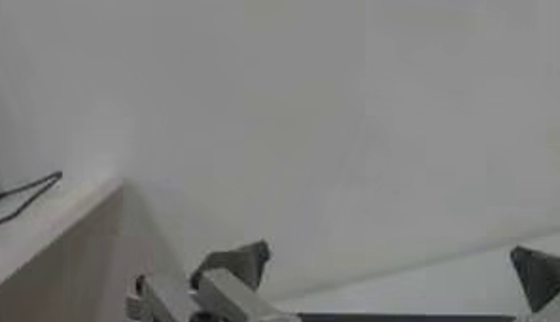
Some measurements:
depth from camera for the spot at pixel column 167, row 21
71.6 centimetres.
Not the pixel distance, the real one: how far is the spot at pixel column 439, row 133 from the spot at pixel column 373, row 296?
19.7 centimetres.
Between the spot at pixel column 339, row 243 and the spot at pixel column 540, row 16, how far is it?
34.9 centimetres.
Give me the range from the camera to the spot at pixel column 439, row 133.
69.5 centimetres.
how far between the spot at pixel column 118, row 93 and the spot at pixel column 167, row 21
10.4 centimetres.
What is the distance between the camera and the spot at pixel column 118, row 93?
75.0 centimetres.
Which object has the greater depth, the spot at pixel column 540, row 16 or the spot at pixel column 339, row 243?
The spot at pixel column 339, row 243.
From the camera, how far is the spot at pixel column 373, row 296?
70.4 centimetres.
